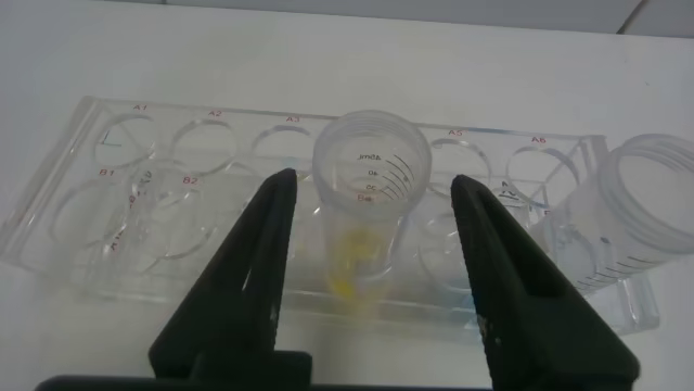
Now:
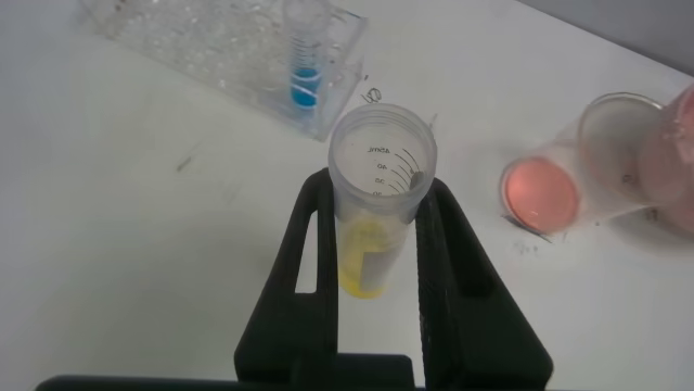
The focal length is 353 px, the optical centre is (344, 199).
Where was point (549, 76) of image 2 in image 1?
out of view
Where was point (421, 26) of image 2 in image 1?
[552, 106]
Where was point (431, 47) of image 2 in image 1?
[584, 129]
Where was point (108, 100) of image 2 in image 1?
out of view
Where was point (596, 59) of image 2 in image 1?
out of view
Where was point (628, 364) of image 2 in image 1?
out of view
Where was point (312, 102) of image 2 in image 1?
hidden
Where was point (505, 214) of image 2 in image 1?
out of view
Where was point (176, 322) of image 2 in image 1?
out of view
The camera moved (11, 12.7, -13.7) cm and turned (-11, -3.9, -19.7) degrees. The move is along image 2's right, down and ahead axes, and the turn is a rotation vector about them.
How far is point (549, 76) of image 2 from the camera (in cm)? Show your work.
Same point in image 1: out of view, so can't triangulate
Estimated depth ≈ 36.4 cm
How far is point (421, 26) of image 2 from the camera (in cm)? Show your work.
Same point in image 1: (552, 106)
Lens distortion: small
Corrected for the turn = (552, 106) rotated by (11, 3.9, 19.7) degrees = (631, 114)
Shift in x = 631 − 421 = 210 px
Pixels from centre = 631 − 344 = 287 px
Depth = (focal length × move right − pixels from centre × move ahead) / shift = (353 × 11 − 287 × (-13.7)) / 210 = (3883 − (-3931.9)) / 210 = 7814.9 / 210 = 37.2 cm
